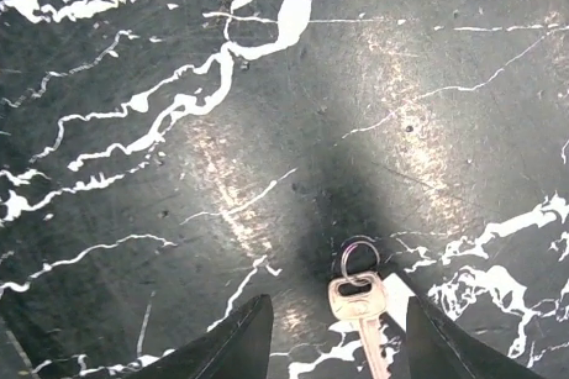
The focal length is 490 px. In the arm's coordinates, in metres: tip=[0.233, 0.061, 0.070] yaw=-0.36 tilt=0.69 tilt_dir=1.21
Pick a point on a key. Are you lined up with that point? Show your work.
Key: at (362, 309)
Going straight down, the gripper lands at: (339, 265)
Offset right in the image ~ 0.010 m
Offset up in the image ~ -0.019 m
Image right, in the arm's axes = (cos(yaw), sin(yaw)) = (cos(-0.36), sin(-0.36)) = (0.936, -0.352)
Image up, in the arm's axes = (-sin(yaw), cos(yaw)) = (0.352, 0.936)
Move = offset right * image right + offset up * image up = 0.010 * (0.936, -0.352) + (-0.019) * (0.352, 0.936) = (0.003, -0.021) m
Goal = tip + move = (0.233, 0.061) + (0.003, -0.021) = (0.236, 0.040) m
Length of the move = sqrt(0.003**2 + (-0.021)**2) = 0.021 m
Lined up (within 0.02 m)? 0.021 >= 0.02, so no
